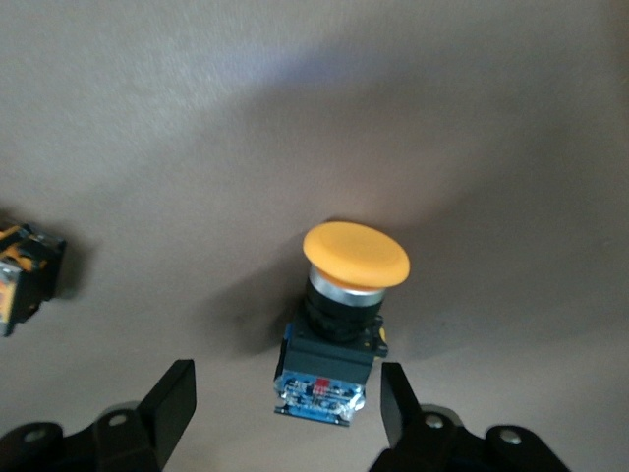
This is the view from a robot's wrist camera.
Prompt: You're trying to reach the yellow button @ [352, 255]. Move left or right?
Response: right

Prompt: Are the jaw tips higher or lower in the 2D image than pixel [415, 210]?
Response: lower

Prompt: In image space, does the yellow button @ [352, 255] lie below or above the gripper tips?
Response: above

